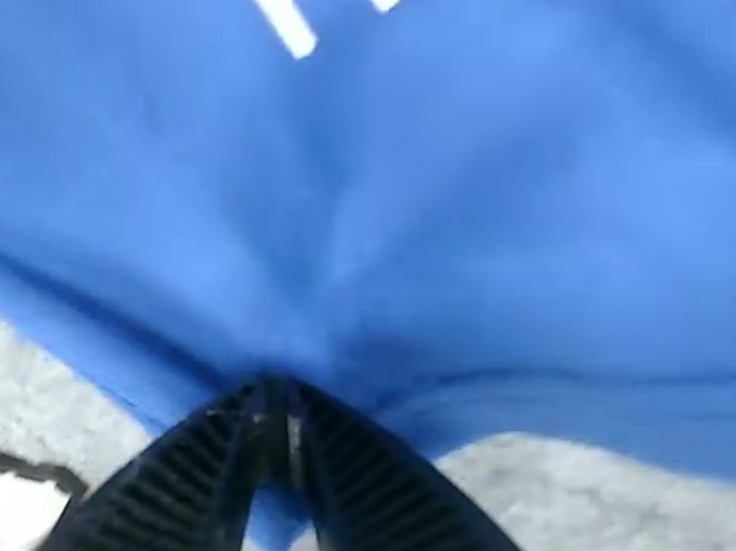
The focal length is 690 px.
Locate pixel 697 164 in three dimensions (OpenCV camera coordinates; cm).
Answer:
(5.1, -1.7, 11.1)

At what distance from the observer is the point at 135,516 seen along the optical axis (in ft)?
0.297

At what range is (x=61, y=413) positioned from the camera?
0.205m

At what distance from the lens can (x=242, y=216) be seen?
0.427 ft

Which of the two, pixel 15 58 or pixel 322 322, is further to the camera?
pixel 322 322

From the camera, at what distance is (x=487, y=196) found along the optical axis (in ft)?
0.390

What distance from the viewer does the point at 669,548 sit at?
185 mm

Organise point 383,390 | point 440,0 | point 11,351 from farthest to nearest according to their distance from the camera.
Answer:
point 11,351 → point 383,390 → point 440,0

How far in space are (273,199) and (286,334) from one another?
3.1 cm

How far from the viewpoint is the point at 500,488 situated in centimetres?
18.2

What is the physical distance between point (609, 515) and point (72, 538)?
0.463 feet

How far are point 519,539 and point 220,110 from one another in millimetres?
147

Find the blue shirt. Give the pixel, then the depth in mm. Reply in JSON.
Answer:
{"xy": [462, 204], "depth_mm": 120}

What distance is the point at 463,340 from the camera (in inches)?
5.44

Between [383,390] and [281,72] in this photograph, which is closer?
[281,72]

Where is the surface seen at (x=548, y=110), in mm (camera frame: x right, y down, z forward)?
(28, -25, 109)

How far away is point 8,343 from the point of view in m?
0.187

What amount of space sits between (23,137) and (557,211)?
0.097 m
